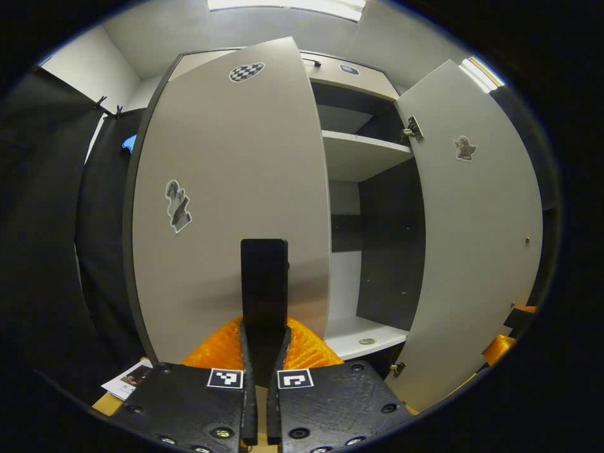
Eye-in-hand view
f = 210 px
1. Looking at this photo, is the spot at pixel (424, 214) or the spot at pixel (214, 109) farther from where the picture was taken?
the spot at pixel (424, 214)
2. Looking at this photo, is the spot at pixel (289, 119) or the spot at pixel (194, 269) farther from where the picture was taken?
the spot at pixel (289, 119)
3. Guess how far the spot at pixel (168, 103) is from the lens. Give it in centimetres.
18.6cm
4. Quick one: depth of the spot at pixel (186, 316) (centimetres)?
17.8cm
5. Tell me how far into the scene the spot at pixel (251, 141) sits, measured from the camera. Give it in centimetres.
21.2cm
